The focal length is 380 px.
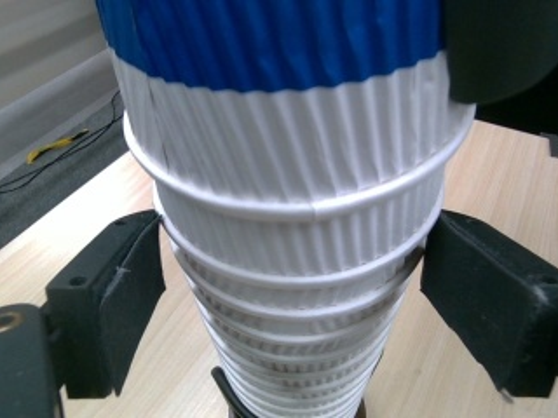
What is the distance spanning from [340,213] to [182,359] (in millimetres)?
323

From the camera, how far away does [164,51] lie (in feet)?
0.161

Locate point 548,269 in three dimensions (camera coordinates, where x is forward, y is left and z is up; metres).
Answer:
(0.072, -0.050, -0.011)

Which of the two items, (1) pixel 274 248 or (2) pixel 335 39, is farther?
(1) pixel 274 248

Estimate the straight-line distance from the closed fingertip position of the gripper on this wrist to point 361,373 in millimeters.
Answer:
71

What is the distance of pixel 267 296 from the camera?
0.080 m

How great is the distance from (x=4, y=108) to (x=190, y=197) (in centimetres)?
180.9

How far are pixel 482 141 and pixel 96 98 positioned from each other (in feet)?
5.878

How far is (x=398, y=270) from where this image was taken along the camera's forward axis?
86 mm

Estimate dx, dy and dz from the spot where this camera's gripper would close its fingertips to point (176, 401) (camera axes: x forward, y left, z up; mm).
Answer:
(201, 90, -156)

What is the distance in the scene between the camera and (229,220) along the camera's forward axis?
67 millimetres

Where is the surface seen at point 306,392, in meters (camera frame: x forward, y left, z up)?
(0.142, -0.010, -0.069)

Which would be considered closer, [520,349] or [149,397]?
[520,349]

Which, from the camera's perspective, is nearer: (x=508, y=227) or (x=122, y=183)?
(x=508, y=227)

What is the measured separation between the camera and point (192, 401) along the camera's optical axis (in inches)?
12.39

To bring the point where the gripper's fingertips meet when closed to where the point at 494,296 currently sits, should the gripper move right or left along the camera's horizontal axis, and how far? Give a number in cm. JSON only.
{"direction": "right", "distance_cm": 3.9}

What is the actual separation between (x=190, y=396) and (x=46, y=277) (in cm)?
21.3

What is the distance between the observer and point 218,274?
0.078 metres

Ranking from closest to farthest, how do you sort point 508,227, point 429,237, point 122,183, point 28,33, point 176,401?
point 429,237
point 176,401
point 508,227
point 122,183
point 28,33

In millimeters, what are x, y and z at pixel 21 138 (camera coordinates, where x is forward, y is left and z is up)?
(1556, 1107, 304)

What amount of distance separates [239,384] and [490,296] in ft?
0.382

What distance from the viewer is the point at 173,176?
0.218 feet

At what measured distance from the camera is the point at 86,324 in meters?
0.064

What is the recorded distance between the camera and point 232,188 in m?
0.061

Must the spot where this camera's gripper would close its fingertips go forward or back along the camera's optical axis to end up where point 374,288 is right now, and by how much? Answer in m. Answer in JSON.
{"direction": "back", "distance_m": 0.030}

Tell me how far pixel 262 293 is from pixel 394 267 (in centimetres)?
2.9

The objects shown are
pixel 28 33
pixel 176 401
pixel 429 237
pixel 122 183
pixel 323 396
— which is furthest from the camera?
pixel 28 33
